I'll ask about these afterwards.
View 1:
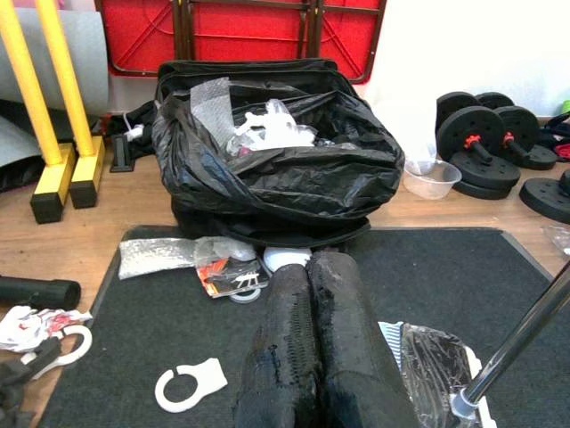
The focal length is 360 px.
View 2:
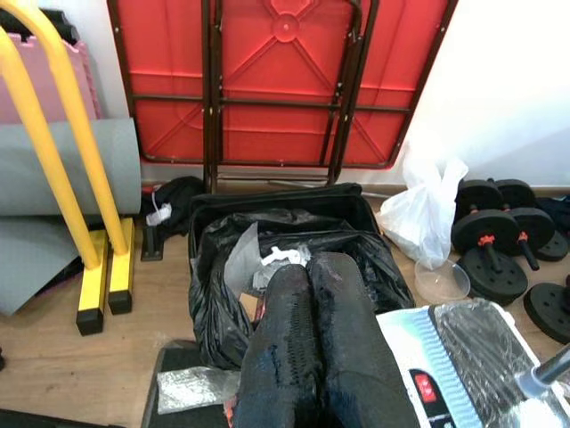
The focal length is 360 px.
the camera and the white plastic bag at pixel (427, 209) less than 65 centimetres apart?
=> no
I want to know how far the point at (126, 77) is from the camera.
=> 95.0 centimetres
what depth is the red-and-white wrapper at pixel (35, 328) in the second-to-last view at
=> 54.4 centimetres
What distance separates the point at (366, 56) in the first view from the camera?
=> 120.9 centimetres
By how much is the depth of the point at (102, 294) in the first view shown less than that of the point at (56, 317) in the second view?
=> 30.3 centimetres
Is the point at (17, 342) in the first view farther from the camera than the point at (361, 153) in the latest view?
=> no
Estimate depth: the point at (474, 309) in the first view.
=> 69.4 centimetres
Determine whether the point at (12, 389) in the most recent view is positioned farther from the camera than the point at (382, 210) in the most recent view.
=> no
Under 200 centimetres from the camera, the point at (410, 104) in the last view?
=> yes
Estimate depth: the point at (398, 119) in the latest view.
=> 116.5 centimetres
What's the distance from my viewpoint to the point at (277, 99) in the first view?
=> 87.9 centimetres
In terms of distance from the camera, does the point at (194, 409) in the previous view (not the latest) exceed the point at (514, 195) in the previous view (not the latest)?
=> no
